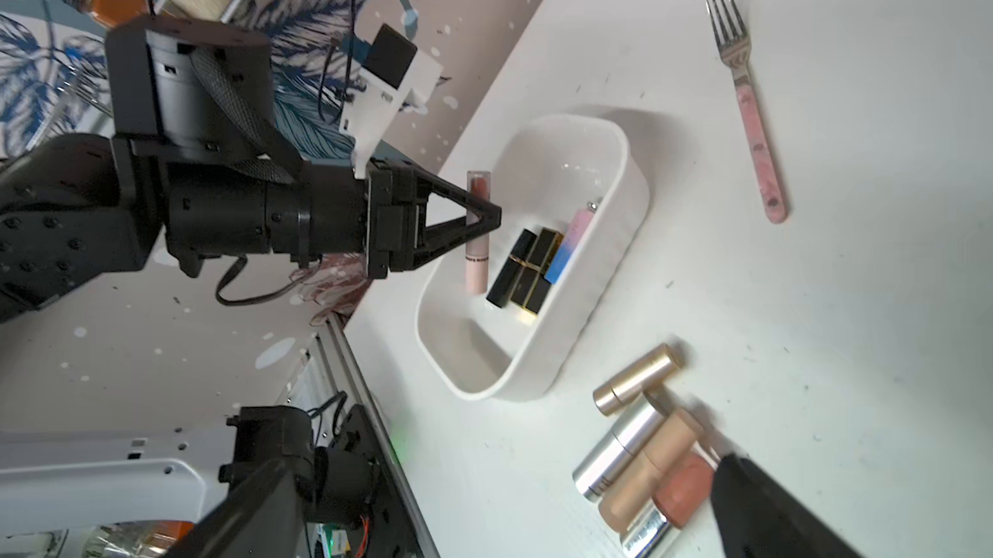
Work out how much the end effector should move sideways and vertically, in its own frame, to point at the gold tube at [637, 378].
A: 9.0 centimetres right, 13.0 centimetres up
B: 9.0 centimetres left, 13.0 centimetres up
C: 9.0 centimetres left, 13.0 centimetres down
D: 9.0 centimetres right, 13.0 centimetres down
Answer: D
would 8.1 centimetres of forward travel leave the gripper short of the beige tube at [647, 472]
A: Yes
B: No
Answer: A
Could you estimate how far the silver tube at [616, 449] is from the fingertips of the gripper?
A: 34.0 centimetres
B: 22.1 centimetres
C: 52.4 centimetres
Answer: B
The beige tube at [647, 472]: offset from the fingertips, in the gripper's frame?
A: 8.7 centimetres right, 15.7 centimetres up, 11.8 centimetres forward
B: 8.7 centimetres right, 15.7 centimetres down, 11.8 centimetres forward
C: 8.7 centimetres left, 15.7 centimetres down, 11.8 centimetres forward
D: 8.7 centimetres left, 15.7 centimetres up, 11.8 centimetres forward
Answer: B
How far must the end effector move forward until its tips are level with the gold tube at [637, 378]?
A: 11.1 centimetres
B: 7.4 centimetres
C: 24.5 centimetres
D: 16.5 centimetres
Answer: D
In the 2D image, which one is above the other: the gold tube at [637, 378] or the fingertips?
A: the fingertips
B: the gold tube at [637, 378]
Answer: B
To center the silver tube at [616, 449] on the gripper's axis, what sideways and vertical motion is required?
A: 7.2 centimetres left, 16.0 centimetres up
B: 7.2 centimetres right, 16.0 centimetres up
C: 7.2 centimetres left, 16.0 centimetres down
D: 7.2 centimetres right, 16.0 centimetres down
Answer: D
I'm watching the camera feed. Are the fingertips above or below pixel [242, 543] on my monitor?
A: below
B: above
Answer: B
